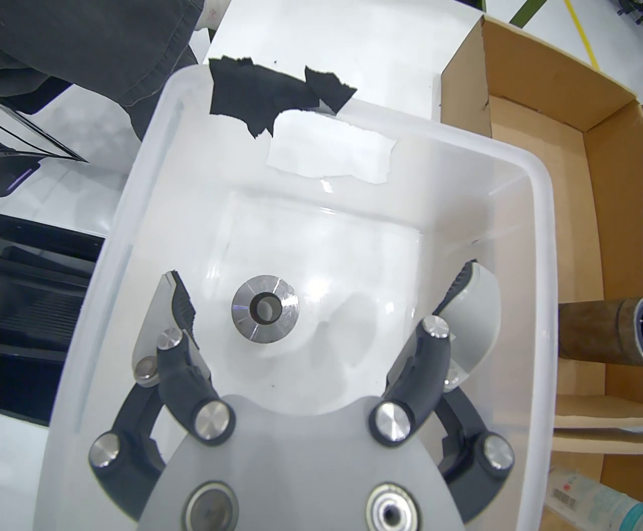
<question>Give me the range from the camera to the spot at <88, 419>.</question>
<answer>It's 8.4 cm away.</answer>
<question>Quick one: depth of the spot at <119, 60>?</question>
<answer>About 29.9 cm from the camera.</answer>
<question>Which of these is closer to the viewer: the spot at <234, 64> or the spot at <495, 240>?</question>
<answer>That would be the spot at <234, 64>.</answer>
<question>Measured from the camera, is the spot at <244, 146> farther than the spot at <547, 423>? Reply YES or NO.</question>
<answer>YES</answer>
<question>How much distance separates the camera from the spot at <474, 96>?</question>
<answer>Roughly 18.5 cm.</answer>
